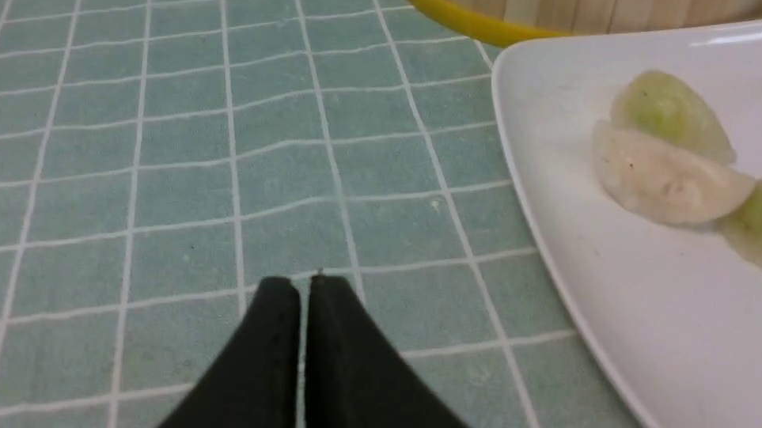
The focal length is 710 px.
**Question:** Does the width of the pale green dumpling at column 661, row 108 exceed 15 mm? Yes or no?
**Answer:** yes

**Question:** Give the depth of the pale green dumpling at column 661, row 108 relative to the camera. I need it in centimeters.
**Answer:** around 30.9 cm

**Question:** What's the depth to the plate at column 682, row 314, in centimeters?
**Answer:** around 26.1 cm

